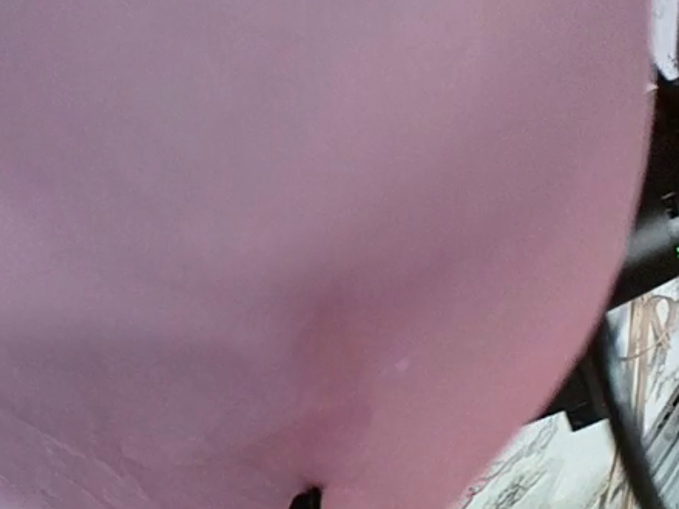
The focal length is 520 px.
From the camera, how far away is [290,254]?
0.504 ft

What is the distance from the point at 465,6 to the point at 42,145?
137 mm

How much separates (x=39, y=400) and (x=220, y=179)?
94 millimetres

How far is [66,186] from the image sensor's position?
0.459 ft

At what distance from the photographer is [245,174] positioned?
15.0 centimetres

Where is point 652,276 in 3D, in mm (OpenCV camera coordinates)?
(90, 6, 131)

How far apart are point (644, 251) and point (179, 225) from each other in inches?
5.27

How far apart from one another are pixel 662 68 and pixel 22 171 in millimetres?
445

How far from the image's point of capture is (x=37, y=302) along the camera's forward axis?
14.2 cm

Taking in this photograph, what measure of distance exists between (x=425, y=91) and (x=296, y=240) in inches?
2.34

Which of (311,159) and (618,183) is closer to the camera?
(618,183)

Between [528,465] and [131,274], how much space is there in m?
0.23

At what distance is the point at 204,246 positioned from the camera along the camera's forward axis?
151 mm

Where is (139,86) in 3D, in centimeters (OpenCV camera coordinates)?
(-5.9, -5.0, 14.1)

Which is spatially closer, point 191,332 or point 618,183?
point 618,183

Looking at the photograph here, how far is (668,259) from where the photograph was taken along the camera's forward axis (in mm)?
127

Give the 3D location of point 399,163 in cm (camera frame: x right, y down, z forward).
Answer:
(1.8, -2.7, 15.1)

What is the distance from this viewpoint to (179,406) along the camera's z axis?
15.2 cm

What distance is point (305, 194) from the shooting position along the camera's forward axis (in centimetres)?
15.3

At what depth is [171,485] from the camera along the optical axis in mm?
151
